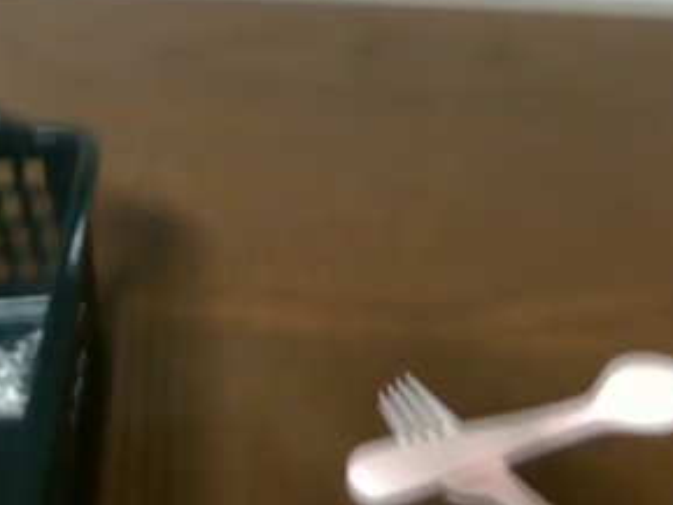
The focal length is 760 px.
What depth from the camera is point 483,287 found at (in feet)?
1.163

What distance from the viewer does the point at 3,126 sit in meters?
0.285

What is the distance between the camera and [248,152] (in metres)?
0.427

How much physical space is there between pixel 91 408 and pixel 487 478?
15.6 centimetres

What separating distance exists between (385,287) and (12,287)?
166mm

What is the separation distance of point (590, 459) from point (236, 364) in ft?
0.476

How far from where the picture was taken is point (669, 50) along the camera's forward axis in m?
0.531

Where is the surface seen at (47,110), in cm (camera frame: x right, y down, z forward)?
(-17.3, -8.5, 45.1)

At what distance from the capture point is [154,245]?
1.206 ft

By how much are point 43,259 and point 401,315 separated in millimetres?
158

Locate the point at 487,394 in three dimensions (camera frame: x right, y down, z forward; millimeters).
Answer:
(62, 58, 309)

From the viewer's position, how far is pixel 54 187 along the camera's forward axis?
0.988ft

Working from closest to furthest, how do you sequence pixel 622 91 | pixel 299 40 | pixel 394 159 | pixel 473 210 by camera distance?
pixel 473 210 < pixel 394 159 < pixel 622 91 < pixel 299 40

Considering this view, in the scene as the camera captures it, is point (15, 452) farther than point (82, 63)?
No

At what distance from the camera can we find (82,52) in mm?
504

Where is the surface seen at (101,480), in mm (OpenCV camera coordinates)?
(-86, 84, 275)

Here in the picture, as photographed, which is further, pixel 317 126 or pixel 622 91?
pixel 622 91

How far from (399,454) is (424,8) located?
384 millimetres

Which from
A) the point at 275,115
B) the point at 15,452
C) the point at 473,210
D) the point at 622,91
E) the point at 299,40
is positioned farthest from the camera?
the point at 299,40

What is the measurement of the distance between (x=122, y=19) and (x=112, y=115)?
0.406 feet

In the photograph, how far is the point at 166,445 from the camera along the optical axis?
287mm

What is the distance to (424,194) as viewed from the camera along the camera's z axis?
15.88 inches

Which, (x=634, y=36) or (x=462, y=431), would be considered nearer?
(x=462, y=431)
